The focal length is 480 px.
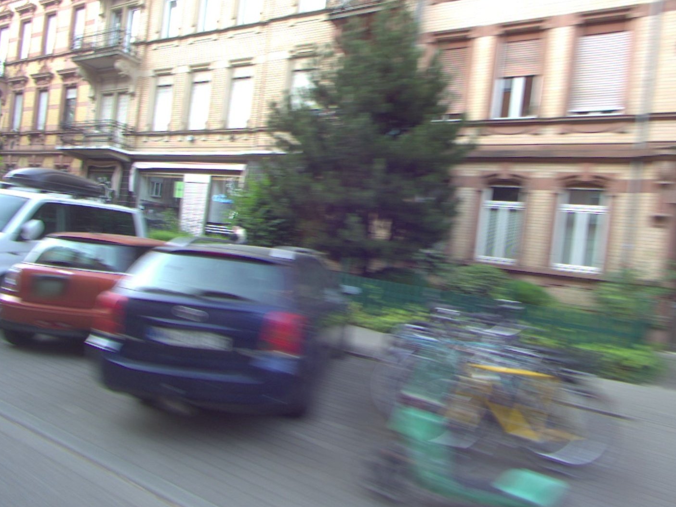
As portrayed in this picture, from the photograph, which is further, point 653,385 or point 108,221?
point 108,221

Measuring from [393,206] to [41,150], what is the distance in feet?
70.4

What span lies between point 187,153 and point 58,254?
1321 centimetres

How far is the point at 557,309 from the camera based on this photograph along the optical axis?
28.9 feet

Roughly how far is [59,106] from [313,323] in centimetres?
2451

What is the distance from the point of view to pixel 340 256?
34.7 feet

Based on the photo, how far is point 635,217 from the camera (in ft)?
33.9

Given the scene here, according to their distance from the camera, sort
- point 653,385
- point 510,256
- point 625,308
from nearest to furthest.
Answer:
point 653,385
point 625,308
point 510,256

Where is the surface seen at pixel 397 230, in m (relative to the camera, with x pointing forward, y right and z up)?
(10.71, 1.35, 0.49)

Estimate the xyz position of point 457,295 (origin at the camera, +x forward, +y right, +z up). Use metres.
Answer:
(9.90, 2.53, -0.85)

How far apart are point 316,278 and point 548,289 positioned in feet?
27.4

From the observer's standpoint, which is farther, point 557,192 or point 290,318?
point 557,192

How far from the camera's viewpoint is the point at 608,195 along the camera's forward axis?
35.5 ft

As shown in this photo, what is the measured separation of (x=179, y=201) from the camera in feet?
71.6

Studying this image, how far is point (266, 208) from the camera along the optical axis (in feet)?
39.2

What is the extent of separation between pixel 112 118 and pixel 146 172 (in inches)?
138

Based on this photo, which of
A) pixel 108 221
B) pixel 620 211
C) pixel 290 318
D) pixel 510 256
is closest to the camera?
pixel 290 318

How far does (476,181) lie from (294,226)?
195 inches

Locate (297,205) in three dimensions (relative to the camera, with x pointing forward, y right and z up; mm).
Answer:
(11787, -974, 1128)

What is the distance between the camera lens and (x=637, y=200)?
10358mm

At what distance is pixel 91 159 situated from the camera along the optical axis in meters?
21.9

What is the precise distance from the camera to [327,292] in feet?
17.5

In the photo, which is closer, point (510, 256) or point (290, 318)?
point (290, 318)
